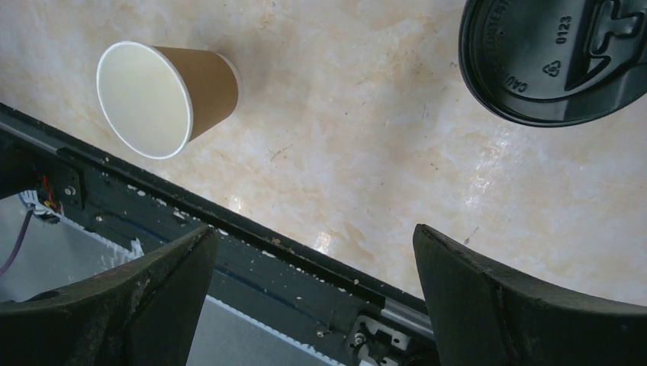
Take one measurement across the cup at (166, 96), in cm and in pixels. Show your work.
True size ≈ 8.4 cm
Edge pixels: (159, 158), (172, 48)
Size in the image = √((172 - 159)² + (158 - 48)²) = 111 px
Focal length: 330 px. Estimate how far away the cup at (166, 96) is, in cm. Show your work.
Distance from the camera = focal length × true size / size in the image = 330 × 8.4 / 111 = 25.0 cm
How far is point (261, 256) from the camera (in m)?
0.40
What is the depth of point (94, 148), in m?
0.43
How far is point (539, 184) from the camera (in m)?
0.26
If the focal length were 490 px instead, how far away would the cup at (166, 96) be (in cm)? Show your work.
Distance from the camera = focal length × true size / size in the image = 490 × 8.4 / 111 = 37.1 cm
